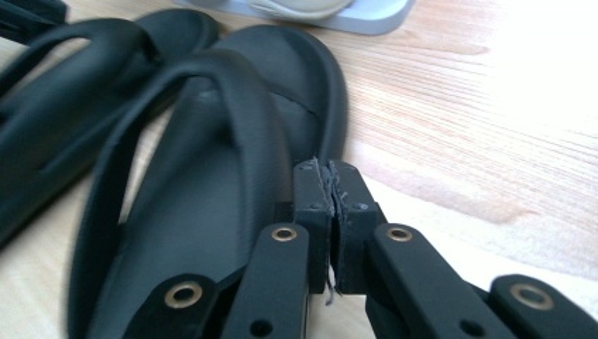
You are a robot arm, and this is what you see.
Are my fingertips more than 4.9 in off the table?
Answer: no
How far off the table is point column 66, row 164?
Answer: Its height is 0.8 in.
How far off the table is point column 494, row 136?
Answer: Its height is 0.0 in.
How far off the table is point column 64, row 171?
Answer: Its height is 0.7 in.
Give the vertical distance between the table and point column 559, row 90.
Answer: It's 0.0 in up.
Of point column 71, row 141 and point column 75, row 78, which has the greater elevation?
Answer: Point column 75, row 78 is higher.
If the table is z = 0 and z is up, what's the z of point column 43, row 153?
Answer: Its height is 1.4 in.
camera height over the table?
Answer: The camera is at 6.0 in.
